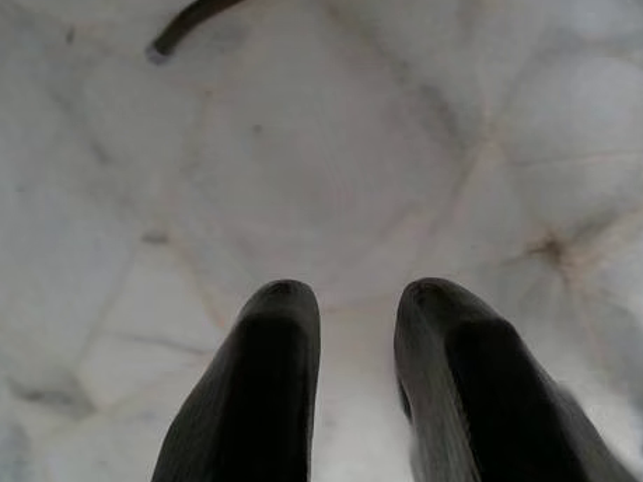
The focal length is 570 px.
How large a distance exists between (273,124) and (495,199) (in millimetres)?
276

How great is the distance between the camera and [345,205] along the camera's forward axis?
677mm

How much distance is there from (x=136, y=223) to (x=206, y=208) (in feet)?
0.321

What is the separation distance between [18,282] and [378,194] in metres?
0.505

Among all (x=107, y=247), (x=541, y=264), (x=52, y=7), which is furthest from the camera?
(x=52, y=7)

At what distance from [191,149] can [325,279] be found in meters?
0.234

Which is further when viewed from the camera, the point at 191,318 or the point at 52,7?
the point at 52,7

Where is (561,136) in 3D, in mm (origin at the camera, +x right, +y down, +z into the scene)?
(272, -118, 649)

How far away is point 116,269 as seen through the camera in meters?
0.726

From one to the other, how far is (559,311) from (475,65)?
29.9 cm

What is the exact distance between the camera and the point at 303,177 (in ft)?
2.247

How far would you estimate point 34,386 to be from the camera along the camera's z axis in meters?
0.747

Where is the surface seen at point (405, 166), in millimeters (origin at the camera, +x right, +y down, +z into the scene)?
(98, -88, 670)

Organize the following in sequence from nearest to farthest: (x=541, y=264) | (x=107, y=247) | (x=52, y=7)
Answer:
(x=541, y=264) < (x=107, y=247) < (x=52, y=7)

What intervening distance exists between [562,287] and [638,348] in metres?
0.105

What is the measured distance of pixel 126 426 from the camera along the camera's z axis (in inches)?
28.12

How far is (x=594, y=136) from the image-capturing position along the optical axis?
645 millimetres

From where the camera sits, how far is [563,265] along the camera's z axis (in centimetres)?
64.4

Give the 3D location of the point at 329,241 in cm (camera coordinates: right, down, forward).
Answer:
(1.0, 0.1, 67.9)

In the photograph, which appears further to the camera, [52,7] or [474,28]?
[52,7]

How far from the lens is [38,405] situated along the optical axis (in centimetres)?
74.3

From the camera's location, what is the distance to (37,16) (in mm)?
829
